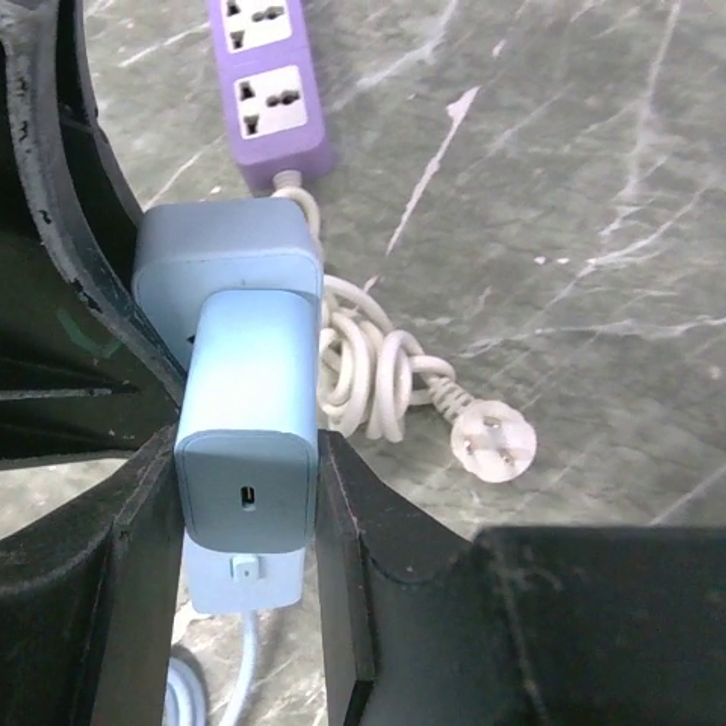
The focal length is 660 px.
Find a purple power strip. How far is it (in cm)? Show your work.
Pixel: (279, 139)
Edges: (222, 98), (314, 79)
Size in the image = √((314 - 222)² + (98 - 79)²) = 94 px
Actual size ≈ 4.8 cm
Depth = focal length × actual size / size in the image = 660 × 4.8 / 94 = 33.7 cm
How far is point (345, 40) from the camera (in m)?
0.36
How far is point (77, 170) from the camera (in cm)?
15.5
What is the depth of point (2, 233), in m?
0.12
